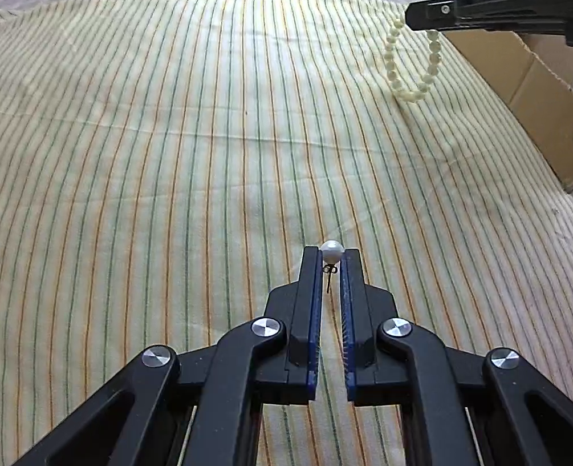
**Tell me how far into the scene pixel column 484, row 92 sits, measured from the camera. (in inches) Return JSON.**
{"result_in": 10.5}

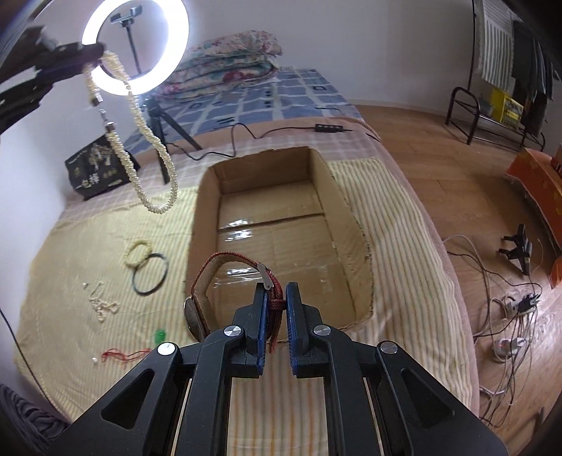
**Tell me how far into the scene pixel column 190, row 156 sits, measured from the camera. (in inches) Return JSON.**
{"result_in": 18.9}

